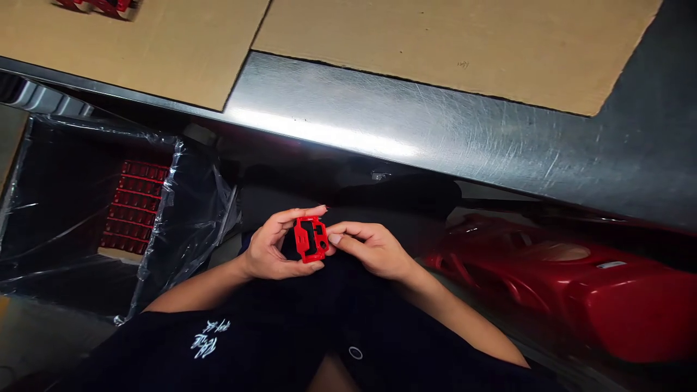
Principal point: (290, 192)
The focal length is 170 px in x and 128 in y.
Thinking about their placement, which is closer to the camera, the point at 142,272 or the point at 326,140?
the point at 326,140

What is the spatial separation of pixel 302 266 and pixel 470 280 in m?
1.079

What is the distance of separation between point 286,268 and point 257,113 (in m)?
0.253

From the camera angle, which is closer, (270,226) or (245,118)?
(270,226)

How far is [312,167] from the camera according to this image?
0.764 meters

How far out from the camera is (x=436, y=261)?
862mm

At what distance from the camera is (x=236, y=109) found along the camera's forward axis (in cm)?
22.6

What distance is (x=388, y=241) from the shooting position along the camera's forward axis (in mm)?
201

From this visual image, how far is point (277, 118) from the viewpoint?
222 mm

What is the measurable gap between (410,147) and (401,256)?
0.172 m

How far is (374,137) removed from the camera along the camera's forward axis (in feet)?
0.700

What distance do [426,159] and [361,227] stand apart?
0.136 m

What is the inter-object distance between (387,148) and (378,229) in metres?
0.133

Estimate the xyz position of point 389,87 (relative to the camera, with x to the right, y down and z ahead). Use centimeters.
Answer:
(11.9, -16.8, 20.8)

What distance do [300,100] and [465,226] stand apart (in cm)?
117.4

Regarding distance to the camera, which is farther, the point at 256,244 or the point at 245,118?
the point at 245,118

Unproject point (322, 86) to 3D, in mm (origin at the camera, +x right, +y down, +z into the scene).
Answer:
(39, -176, 215)

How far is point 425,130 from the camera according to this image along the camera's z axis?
0.208m

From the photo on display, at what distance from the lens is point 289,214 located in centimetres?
19.5

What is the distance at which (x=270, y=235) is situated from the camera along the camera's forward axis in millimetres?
199

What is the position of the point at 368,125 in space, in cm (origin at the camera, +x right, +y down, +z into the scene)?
(9.5, -11.0, 21.3)
